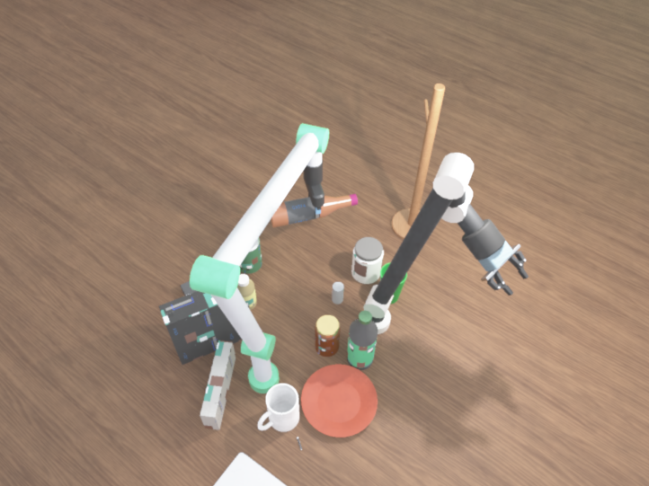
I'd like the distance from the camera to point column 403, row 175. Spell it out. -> One hundred ninety centimetres.
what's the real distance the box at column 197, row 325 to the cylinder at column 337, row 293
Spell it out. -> Thirty-eight centimetres.
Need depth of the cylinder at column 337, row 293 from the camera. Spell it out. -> One hundred fifty-five centimetres.
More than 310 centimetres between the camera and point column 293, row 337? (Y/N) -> N.
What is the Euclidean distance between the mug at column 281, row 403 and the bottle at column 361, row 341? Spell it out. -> Twenty-six centimetres.
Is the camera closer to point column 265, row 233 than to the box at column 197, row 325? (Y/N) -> N.
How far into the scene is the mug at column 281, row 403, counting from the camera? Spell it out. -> One hundred forty-two centimetres.
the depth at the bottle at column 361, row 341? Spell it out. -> One hundred thirty-six centimetres.
